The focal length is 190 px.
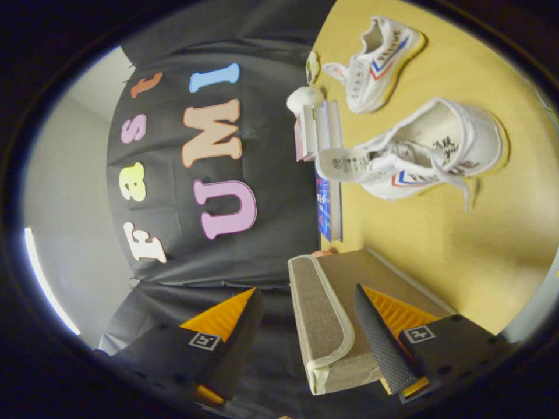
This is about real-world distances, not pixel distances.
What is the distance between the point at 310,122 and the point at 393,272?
0.458 m

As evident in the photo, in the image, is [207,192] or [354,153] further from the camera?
[207,192]

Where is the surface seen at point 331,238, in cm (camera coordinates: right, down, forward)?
(15.3, 9.9, 55.0)

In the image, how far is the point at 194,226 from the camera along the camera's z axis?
92.9cm

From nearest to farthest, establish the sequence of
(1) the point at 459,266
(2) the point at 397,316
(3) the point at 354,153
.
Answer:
(2) the point at 397,316 → (1) the point at 459,266 → (3) the point at 354,153

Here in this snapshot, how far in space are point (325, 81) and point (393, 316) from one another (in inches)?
28.44

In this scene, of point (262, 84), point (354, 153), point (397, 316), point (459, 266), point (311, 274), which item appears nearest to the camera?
point (397, 316)

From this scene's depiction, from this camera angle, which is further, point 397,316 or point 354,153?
point 354,153

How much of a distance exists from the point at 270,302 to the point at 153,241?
0.783m

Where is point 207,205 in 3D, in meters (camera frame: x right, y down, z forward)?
(-0.360, -0.027, 0.906)

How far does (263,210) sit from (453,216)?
81.2cm

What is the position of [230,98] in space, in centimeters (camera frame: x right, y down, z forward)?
(-27.4, -64.4, 79.1)

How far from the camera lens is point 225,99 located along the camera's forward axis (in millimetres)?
793

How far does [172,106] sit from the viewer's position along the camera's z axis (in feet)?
2.604

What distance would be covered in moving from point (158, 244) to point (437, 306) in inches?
48.30

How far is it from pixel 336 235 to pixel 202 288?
0.825 m

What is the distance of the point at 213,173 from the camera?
2.869 feet

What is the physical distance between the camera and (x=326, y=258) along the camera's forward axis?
34.2 cm

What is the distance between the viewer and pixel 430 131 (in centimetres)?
13.8

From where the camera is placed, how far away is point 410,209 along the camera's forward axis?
228mm

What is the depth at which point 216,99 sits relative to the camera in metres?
0.792

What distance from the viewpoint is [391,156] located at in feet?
0.526
